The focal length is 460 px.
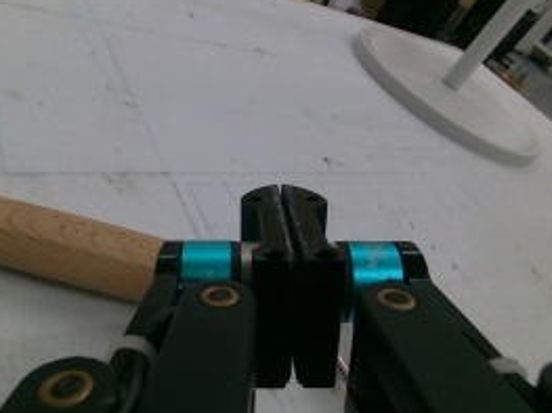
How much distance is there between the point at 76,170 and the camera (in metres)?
0.17

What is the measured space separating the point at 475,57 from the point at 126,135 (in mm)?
373

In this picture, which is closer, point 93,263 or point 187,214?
point 93,263

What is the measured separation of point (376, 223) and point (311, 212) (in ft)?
0.51

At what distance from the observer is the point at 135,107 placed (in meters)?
0.21

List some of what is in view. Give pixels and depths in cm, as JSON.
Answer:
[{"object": "wooden handle", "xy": [1, 231], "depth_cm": 12.1}]

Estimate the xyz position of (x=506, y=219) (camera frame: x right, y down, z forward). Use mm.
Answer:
(159, 9, 331)

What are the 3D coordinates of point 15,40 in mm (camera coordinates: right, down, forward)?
(-124, -79, 206)

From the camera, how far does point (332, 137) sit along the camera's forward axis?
0.29m

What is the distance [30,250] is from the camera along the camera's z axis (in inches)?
4.87

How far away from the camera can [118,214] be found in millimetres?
164

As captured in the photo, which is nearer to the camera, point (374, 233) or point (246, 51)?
point (374, 233)

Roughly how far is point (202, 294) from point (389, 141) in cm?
28.2

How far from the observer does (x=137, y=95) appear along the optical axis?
22.3 cm

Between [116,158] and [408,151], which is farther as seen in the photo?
[408,151]

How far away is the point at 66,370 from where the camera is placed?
0.05m

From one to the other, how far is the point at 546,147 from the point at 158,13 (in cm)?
43.9

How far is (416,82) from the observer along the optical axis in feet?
1.39
